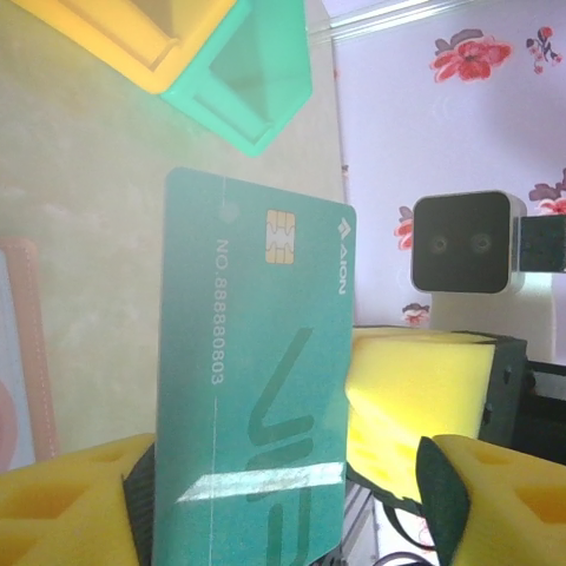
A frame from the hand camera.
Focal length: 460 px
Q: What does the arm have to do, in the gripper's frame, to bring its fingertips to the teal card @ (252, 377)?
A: The move is 9mm left, 11mm up and 3mm forward.
